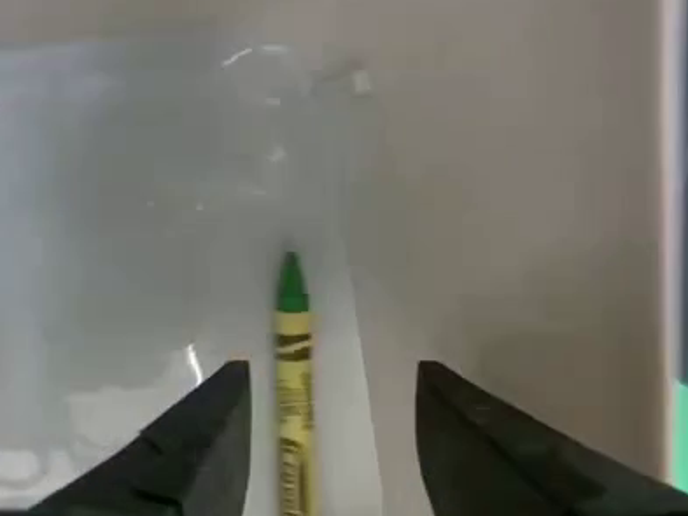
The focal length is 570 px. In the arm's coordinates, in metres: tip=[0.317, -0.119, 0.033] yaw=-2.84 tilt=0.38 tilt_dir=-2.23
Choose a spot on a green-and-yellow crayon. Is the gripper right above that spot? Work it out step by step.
Green-and-yellow crayon: pixel (293, 422)
Spot straight below the gripper: (301, 359)
Gap right in the image: about -0.003 m
Gap up in the image: about -0.015 m
Image right, in the arm's axes = (cos(yaw), sin(yaw)) = (cos(-2.84), sin(-2.84)) = (-0.955, -0.297)
Image up, in the arm's axes = (-sin(yaw), cos(yaw)) = (0.297, -0.955)
Move = gap right * image right + gap up * image up = -0.003 * (-0.955, -0.297) + (-0.015) * (0.297, -0.955) = (-0.002, 0.015) m
New position = tip + move = (0.317, -0.119) + (-0.002, 0.015) = (0.315, -0.104) m
Distance to move = sqrt((-0.002)^2 + 0.015^2) = 0.015 m
Lined up (within 0.02 m)? 0.015 < 0.02, so yes
